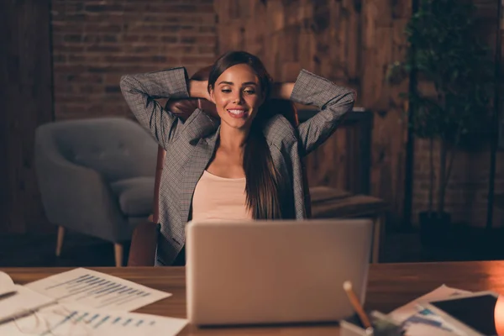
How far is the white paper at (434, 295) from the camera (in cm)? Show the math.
Opposite edges: (388, 314), (471, 292)
Physical span ~ 18.2 cm
Span in the image = sqrt((471 - 388)**2 + (314 - 292)**2) = 86 px
Focal length ~ 660 px
Distance = focal length * physical span / span in the image = 660 * 18.2 / 86 = 139.7 cm
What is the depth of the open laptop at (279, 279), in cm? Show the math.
Opposite edges: (185, 272), (369, 268)
Physical span ~ 32.4 cm
Span in the image = sqrt((369 - 185)**2 + (272 - 268)**2) = 184 px
Distance = focal length * physical span / span in the image = 660 * 32.4 / 184 = 116.2 cm
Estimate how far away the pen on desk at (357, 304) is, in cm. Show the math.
Opposite edges: (345, 281), (368, 328)
Physical span ~ 8.0 cm
Span in the image = sqrt((368 - 345)**2 + (328 - 281)**2) = 52 px
Distance = focal length * physical span / span in the image = 660 * 8.0 / 52 = 101.5 cm
